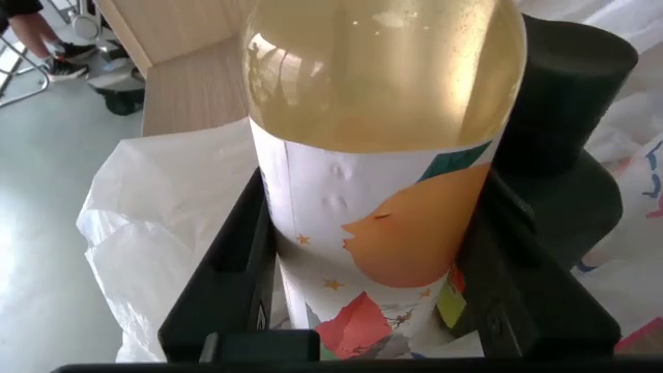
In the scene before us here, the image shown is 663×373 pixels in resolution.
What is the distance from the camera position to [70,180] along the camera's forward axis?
4.979 ft

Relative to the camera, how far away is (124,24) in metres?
0.432

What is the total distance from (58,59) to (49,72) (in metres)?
0.113

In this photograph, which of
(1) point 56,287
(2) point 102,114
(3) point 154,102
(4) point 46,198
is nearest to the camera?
(3) point 154,102

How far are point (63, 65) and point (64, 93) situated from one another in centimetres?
22.5

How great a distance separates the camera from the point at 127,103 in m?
1.723

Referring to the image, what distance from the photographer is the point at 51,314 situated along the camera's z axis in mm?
1081

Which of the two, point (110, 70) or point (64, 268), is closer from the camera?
point (64, 268)

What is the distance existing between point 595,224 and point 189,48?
50.2 centimetres

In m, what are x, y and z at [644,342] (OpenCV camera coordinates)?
(0.146, 0.073, 0.156)

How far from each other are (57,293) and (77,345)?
237mm

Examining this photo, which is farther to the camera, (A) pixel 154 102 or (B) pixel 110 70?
(B) pixel 110 70

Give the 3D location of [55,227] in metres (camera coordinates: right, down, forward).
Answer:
(-1.097, 0.169, 1.339)

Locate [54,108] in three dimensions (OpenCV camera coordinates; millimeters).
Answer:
(-1647, -459, 2004)

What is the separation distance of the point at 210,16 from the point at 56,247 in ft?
4.197

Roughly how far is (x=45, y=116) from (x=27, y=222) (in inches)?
35.29

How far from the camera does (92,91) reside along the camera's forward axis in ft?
6.781

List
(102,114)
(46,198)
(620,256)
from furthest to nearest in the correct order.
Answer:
1. (102,114)
2. (46,198)
3. (620,256)

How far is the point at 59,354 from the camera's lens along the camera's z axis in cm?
99.1

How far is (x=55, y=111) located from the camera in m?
1.982

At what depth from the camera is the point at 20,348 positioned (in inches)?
40.21

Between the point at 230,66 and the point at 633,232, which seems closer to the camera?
the point at 633,232

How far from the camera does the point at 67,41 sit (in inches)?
88.04
